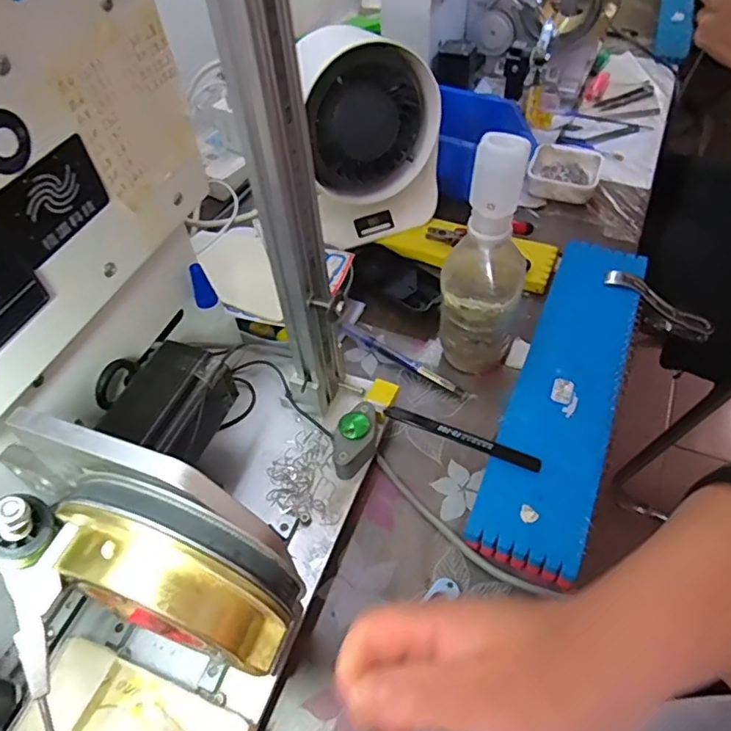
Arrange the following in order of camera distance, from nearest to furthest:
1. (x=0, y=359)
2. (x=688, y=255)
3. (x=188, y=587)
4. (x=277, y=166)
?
(x=188, y=587)
(x=0, y=359)
(x=277, y=166)
(x=688, y=255)

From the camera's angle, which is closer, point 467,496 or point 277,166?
point 277,166

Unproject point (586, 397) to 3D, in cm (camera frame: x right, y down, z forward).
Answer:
(18.6, 2.7, 47.1)

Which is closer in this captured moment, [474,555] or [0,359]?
[0,359]

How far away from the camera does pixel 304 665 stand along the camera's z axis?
38.2 cm

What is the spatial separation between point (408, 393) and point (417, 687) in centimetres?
31.6

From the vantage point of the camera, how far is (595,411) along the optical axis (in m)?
0.462

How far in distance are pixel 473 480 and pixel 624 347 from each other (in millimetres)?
190

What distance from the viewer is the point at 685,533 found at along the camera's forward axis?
26.9 cm

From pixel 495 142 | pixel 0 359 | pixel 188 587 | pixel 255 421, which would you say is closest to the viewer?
pixel 188 587

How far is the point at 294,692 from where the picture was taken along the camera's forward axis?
14.65 inches

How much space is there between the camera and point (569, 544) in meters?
0.395

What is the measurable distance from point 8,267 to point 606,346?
457 millimetres

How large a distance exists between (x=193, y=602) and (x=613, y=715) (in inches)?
6.61

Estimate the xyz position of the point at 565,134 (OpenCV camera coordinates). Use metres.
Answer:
(0.277, -0.320, 0.775)

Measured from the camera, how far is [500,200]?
39.2 cm

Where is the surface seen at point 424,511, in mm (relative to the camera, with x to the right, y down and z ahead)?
(46, 114, 438)

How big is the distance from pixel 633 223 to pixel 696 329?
0.499 ft

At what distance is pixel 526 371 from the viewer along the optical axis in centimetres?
49.5

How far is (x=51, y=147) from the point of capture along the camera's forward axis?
26.3 centimetres

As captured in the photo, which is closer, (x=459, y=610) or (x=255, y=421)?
(x=459, y=610)

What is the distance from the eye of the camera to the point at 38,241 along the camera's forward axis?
0.268 metres

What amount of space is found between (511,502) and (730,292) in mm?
544
